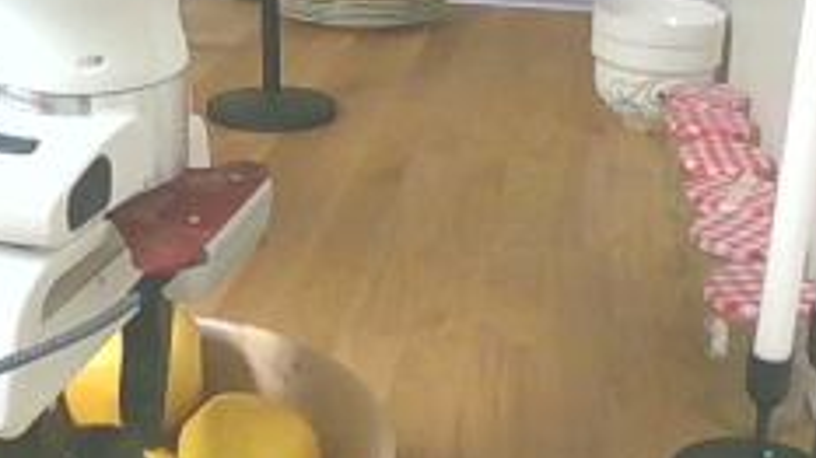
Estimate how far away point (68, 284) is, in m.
0.556
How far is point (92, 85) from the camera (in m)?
0.525
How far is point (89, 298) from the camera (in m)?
0.571
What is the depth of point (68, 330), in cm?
55.8
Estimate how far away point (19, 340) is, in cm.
51.9
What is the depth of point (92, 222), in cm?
54.0
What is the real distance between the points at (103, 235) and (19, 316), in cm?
7.8
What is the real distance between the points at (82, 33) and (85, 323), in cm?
12.8
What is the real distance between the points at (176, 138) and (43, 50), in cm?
6.9
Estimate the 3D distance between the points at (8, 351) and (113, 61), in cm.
11.6
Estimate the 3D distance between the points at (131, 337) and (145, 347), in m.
0.008
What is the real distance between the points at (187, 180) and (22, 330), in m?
0.148
